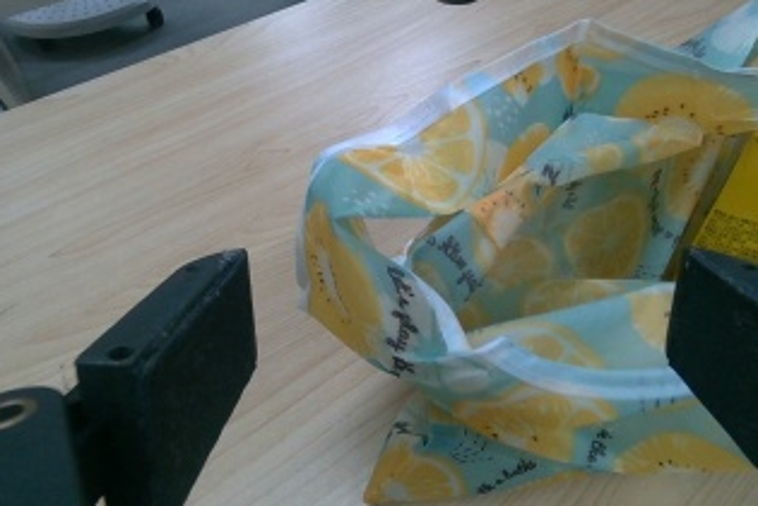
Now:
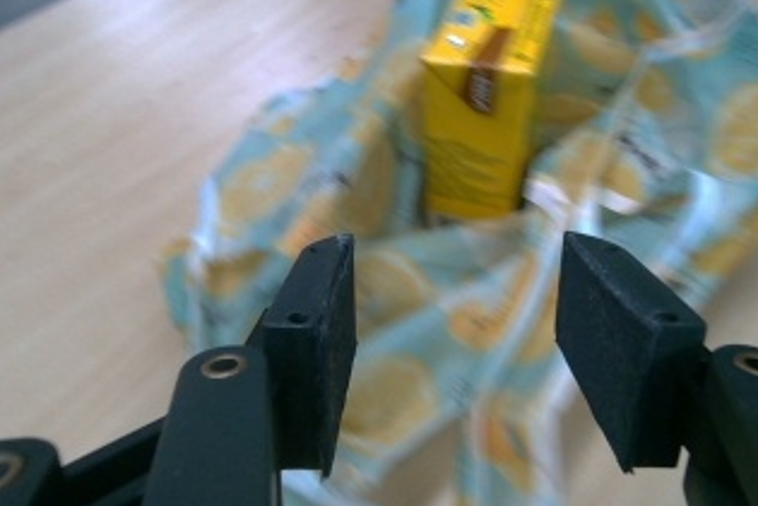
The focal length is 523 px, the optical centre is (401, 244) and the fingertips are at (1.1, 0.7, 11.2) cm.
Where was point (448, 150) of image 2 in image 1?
[734, 227]
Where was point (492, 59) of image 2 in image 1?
out of view
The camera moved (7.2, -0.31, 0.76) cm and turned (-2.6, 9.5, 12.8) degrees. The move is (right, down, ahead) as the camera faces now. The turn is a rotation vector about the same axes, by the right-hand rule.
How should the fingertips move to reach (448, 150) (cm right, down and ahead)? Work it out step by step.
Same point in image 1: (734, 227)
Lens distortion: small
Corrected for the turn = (734, 227) rotated by (2.6, -9.5, -12.8) degrees = (612, 147)
Disparity in x = 612 − 448 = 164 px
Pixels from centre = 612 − 401 = 211 px
Depth = (focal length × move right − pixels from centre × move ahead) / disparity = (523 × 7.2 − 211 × 0.76) / 164 = (3765.6 − 160.36) / 164 = 3605.24 / 164 = 22.0 cm
Right of the camera = (x − centre x) × depth / focal length = (448 − 401) × 22.0 / 523 = 2.0 cm
Down from the camera = (y − centre y) × depth / focal length = (150 − 244) × 22.0 / 523 = -4.0 cm
From the fingertips = (right, down, depth) − fingertips = (2.0, -4.0, 22.0) − (1.1, 0.7, 11.2) = (0.9, -4.7, 10.8) cm
Between the fingers? no
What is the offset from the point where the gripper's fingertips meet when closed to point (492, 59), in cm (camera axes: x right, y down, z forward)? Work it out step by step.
Same point in image 1: out of view, so can't triangulate
Estimated depth ≈ 18.3 cm
Right of the camera = (x − centre x) × depth / focal length = (492 − 401) × 18.3 / 523 = 3.2 cm
Down from the camera = (y − centre y) × depth / focal length = (59 − 244) × 18.3 / 523 = -6.5 cm
From the fingertips = (right, down, depth) − fingertips = (3.2, -6.5, 18.3) − (1.1, 0.7, 11.2) = (2.1, -7.2, 7.1) cm
Between the fingers? no
